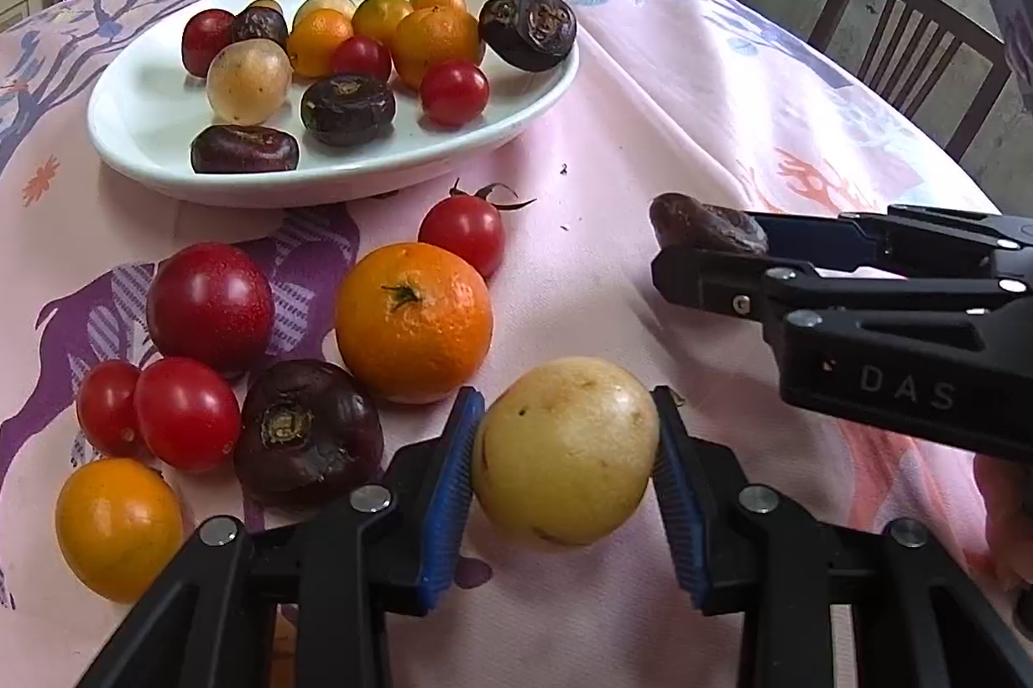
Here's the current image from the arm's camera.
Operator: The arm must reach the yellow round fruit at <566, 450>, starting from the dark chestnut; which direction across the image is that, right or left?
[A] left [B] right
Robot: [B] right
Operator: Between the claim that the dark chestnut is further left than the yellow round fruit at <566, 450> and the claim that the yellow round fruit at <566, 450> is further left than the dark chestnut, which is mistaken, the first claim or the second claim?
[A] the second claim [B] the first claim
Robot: [A] the second claim
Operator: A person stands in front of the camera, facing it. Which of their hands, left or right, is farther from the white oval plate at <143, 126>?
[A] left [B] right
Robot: [A] left
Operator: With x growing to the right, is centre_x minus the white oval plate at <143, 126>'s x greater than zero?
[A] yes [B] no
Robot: [A] yes
